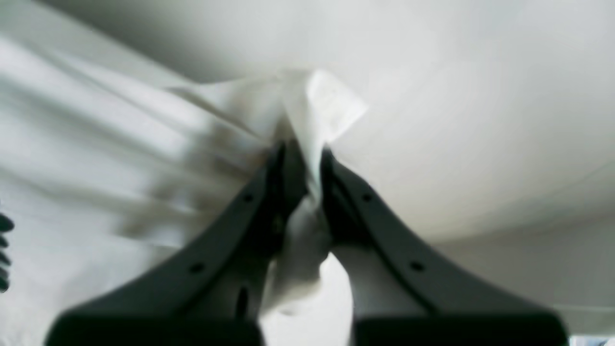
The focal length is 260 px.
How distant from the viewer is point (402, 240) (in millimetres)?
66

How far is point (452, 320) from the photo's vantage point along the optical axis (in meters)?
0.04

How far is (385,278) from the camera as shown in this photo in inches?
2.38

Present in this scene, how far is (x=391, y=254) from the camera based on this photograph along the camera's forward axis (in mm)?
61

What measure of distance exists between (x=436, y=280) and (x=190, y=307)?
0.05 m

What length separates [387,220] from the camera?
2.91 inches

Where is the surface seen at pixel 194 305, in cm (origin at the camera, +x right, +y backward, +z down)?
(-2.1, -4.8, 2.4)

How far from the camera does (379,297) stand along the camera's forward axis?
0.07m

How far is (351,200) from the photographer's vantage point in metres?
0.08

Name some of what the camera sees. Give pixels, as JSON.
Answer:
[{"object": "t-shirt", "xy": [71, 144]}]

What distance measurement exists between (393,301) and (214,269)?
0.131ft

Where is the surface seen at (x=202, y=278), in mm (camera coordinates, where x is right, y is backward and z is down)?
(-22, -54, 22)

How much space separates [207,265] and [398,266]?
42 mm

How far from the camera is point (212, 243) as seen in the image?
0.215 ft
